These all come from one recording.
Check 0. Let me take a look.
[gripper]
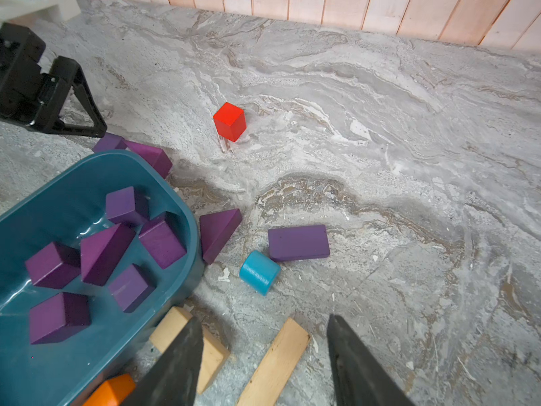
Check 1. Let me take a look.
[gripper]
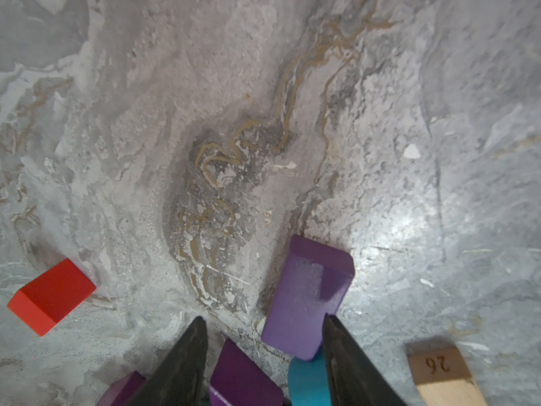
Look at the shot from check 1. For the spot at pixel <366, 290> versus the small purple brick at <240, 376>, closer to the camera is the spot at pixel <366, 290>.
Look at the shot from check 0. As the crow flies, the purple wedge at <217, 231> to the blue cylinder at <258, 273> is 6 cm.
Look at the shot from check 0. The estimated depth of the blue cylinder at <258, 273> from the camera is 21 cm.
